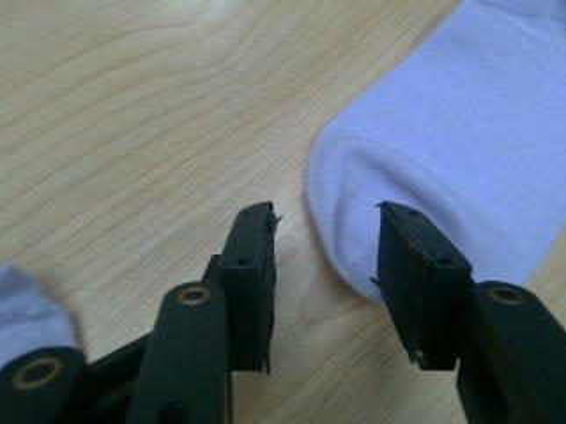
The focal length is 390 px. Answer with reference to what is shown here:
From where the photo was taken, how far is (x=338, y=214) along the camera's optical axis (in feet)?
0.40

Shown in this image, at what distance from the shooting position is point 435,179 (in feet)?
0.42

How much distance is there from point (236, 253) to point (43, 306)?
66 millimetres

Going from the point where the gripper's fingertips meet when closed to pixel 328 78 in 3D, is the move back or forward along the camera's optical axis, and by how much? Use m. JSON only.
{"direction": "forward", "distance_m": 0.036}

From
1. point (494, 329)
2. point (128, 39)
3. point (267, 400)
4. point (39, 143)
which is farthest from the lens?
point (128, 39)

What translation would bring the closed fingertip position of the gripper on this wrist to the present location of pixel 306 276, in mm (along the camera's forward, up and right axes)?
(5, -12, -4)

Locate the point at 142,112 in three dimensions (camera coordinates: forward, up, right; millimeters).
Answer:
(140, 36, -51)

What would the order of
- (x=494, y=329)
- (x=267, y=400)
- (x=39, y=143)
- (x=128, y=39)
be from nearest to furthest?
(x=494, y=329)
(x=267, y=400)
(x=39, y=143)
(x=128, y=39)

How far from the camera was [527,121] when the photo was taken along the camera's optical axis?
0.14 metres

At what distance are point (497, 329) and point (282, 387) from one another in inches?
2.57

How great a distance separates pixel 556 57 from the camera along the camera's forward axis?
15.6 centimetres

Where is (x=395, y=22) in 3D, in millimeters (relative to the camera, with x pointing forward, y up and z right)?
(164, 82, 48)

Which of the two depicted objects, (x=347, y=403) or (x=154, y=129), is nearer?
(x=347, y=403)

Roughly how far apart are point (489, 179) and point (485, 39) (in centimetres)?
6.6

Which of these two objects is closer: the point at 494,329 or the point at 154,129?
the point at 494,329

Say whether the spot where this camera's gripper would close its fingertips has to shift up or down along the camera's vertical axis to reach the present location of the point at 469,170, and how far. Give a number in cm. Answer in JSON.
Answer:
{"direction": "up", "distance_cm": 2.2}

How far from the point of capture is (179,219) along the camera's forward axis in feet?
0.41

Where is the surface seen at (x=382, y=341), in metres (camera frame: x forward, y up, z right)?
(0.112, -0.038, 0.029)

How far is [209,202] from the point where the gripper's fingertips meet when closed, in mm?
39

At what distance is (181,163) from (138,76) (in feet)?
0.14

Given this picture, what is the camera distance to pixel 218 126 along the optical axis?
139mm

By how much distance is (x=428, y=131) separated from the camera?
0.14 m

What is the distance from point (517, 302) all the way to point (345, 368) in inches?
2.22

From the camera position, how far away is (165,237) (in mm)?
122

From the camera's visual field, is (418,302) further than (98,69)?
No

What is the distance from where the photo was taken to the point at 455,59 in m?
0.15

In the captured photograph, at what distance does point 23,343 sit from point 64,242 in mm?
31
